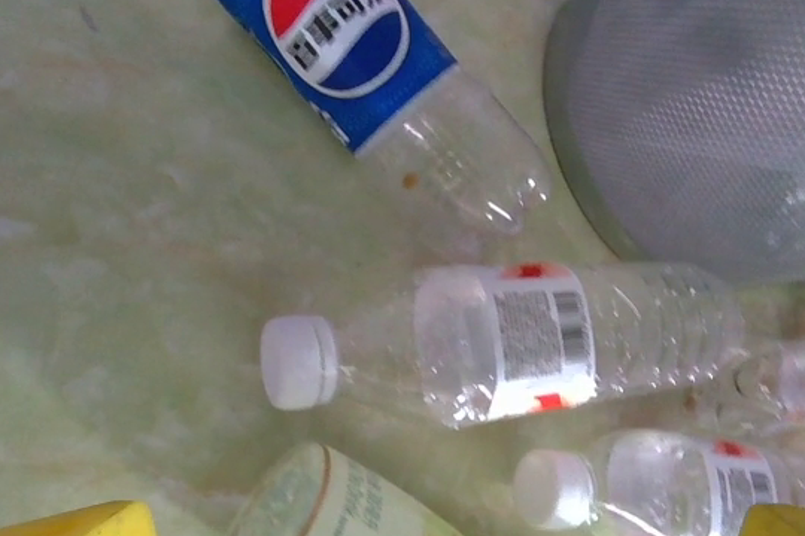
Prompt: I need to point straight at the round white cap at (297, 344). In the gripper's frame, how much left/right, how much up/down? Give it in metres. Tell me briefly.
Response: It's 0.049 metres left and 0.031 metres down.

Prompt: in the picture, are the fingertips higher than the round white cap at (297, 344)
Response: No.

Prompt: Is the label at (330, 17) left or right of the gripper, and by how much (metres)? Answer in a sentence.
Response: Relative to the jaws, the side-to-side position of the label at (330, 17) is 0.043 metres left.

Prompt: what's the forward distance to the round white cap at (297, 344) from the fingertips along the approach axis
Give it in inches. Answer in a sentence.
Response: Projected onto the approach axis, the distance from the fingertips to the round white cap at (297, 344) comes to 3.7 inches.

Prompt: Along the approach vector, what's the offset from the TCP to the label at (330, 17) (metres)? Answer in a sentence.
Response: The approach depth from the fingertips to the label at (330, 17) is about 0.165 metres.

